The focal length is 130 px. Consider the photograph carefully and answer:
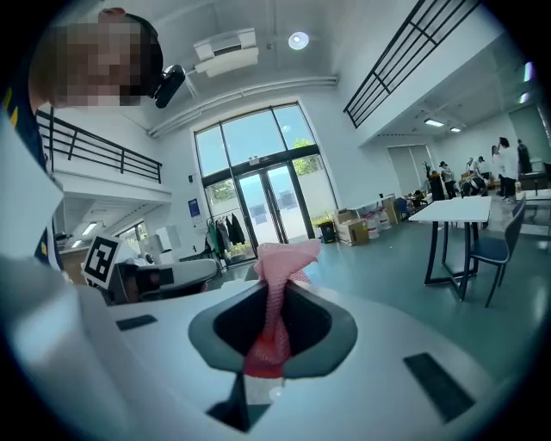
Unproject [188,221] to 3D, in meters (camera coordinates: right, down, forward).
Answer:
(-2.391, 0.139, 3.162)

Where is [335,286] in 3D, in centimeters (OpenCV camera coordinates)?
(84.9, 99.5, 161.7)

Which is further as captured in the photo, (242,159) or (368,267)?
(242,159)

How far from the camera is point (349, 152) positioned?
328.1 cm

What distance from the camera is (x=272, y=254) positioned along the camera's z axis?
0.362 ft

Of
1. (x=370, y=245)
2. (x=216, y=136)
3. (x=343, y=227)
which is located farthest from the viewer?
(x=216, y=136)

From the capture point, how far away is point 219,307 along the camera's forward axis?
0.062m

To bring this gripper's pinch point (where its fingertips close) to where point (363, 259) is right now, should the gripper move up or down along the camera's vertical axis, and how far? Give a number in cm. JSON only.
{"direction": "down", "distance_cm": 71.7}

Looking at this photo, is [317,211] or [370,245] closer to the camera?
[370,245]

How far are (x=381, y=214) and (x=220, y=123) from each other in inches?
213.02

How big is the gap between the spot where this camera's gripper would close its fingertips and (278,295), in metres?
0.019

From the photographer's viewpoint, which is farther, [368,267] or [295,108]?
[295,108]

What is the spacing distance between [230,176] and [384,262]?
13.218ft

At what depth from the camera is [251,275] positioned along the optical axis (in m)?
0.960

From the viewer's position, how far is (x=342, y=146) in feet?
10.796

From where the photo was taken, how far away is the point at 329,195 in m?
3.648

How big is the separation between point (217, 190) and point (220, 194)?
0.151m

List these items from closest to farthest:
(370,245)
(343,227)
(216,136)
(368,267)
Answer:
1. (368,267)
2. (370,245)
3. (343,227)
4. (216,136)

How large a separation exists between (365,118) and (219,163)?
14.524 feet

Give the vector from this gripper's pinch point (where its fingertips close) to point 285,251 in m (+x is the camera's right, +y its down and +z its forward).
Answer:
(0.015, -0.022, 0.004)

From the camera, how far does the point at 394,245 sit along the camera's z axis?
1939 mm

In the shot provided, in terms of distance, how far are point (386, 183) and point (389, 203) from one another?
0.920 m

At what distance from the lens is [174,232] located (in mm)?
3046

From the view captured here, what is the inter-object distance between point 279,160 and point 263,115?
171.0cm

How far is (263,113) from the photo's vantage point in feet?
11.649

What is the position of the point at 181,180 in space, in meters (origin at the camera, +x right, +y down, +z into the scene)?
(-2.742, -1.053, 3.181)

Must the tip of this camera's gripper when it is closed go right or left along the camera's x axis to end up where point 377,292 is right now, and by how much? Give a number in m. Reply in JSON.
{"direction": "right", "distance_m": 1.221}
